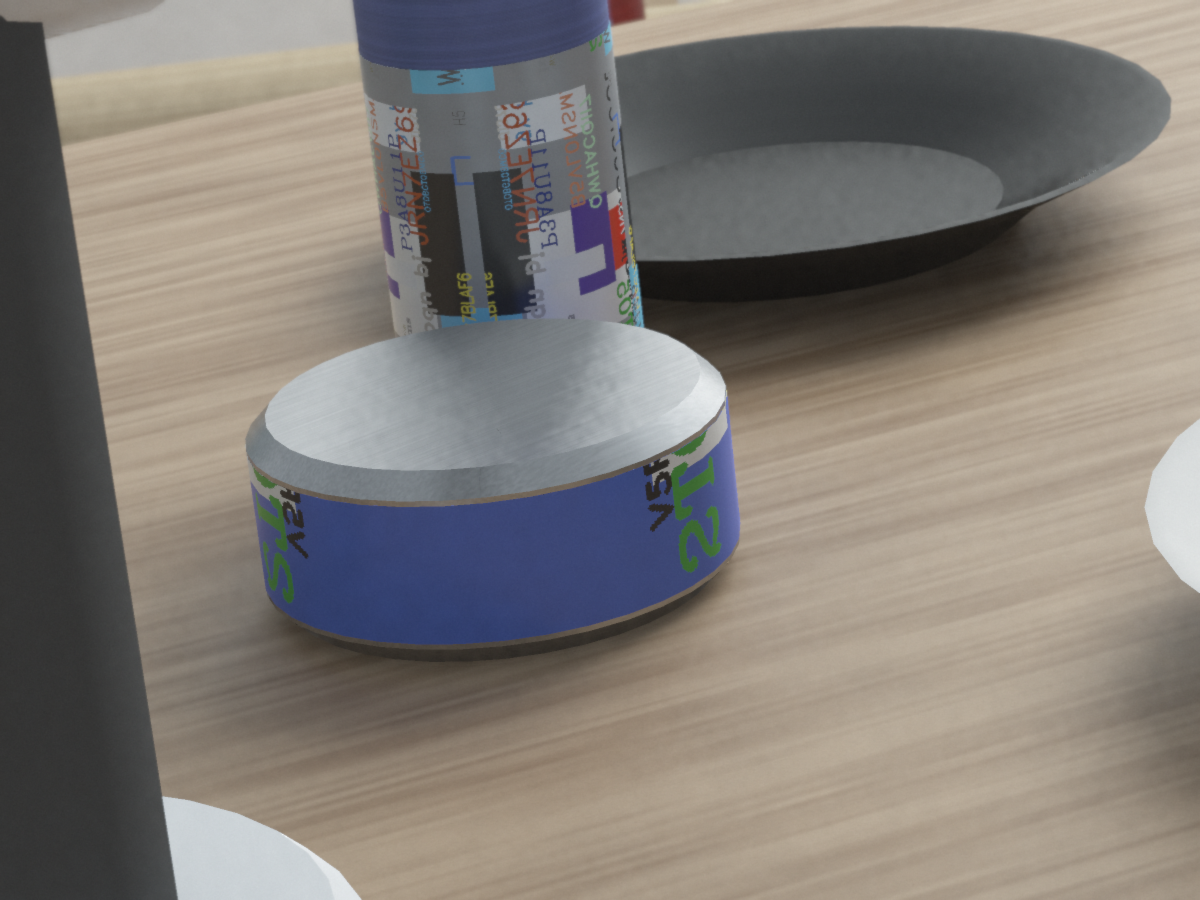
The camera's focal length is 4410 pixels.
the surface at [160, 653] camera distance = 77 cm
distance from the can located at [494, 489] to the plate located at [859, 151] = 28 cm
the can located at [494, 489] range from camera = 74 cm
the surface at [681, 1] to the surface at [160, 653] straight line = 272 cm
